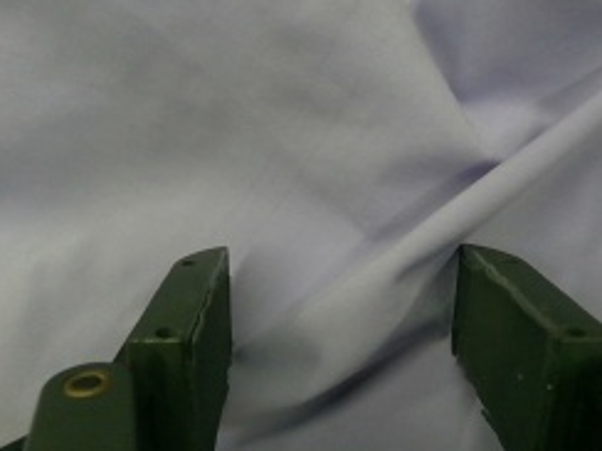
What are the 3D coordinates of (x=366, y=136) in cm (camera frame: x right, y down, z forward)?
(1.3, -1.8, 11.2)

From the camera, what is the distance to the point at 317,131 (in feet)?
0.379

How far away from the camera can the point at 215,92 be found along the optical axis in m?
0.121

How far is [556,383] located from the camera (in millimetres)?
68

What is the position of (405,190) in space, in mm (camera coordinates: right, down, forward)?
(22, -7, 111)

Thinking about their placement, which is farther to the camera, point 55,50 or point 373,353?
point 55,50

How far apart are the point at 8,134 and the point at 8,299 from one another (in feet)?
0.128

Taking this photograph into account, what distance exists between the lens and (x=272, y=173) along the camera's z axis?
0.118m

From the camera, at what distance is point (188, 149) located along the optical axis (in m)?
0.123

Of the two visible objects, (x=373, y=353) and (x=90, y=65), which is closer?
(x=373, y=353)

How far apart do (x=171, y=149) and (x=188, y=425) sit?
70mm

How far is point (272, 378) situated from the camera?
0.335ft

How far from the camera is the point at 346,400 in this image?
102mm

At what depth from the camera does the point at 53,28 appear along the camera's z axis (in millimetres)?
127

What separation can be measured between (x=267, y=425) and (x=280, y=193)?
0.048 m

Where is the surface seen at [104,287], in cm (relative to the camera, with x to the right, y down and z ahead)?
(-4.3, 1.4, 11.7)

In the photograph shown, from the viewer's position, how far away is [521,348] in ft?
0.248

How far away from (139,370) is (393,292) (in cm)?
4.9

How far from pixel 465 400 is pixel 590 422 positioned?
0.101 feet

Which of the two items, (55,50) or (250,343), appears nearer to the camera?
(250,343)

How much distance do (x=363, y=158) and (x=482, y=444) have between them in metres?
0.060
